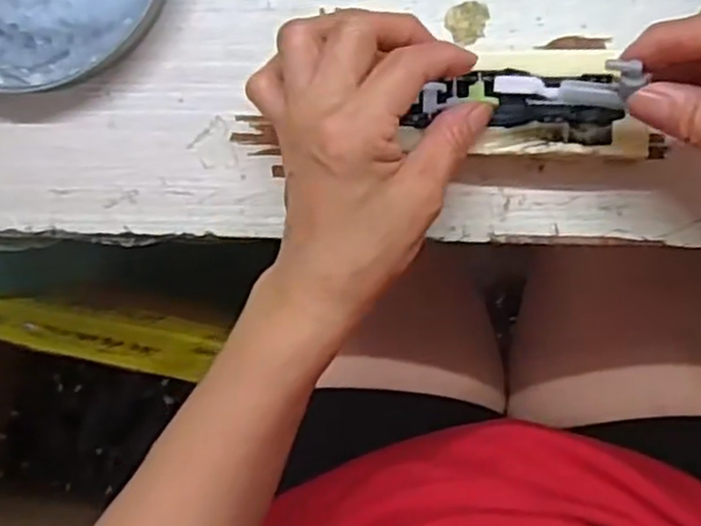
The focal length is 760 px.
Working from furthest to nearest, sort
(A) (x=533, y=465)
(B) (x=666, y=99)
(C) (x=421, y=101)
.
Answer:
(A) (x=533, y=465), (C) (x=421, y=101), (B) (x=666, y=99)

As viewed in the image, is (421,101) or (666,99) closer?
(666,99)

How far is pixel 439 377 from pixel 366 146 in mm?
247

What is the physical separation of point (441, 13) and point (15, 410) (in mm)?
793

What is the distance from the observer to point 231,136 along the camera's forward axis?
1.169 feet

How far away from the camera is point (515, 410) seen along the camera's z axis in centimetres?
49.7

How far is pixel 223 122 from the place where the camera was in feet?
1.169

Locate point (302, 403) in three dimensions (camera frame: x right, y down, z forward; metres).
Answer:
(-0.019, 0.056, 0.316)

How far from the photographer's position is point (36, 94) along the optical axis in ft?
1.208

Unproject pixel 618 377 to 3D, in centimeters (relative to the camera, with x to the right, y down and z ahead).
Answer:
(16.4, 6.8, 46.6)

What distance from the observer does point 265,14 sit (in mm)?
351

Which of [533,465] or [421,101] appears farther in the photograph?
[533,465]

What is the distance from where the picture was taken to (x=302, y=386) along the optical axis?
0.306 meters

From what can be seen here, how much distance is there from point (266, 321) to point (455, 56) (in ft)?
0.414

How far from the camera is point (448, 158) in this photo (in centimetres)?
29.2

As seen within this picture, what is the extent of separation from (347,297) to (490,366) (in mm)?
243

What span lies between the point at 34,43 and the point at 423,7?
0.187 m

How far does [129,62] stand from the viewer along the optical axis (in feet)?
1.185

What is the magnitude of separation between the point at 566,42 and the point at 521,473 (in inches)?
8.12

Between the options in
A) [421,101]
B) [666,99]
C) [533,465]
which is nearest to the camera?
[666,99]

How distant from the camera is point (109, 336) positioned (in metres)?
0.728

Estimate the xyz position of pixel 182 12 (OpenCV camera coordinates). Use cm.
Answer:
(-8.0, -12.1, 35.6)
